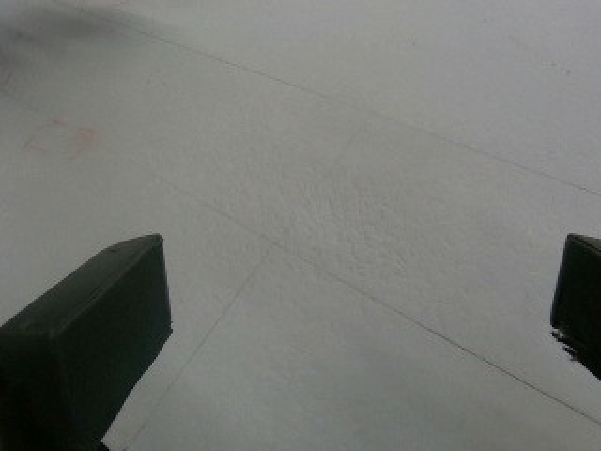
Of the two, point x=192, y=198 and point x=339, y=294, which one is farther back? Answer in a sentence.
That would be point x=192, y=198.
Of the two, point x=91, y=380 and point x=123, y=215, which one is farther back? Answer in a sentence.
That would be point x=123, y=215.
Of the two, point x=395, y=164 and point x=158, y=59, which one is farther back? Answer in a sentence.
That would be point x=158, y=59.
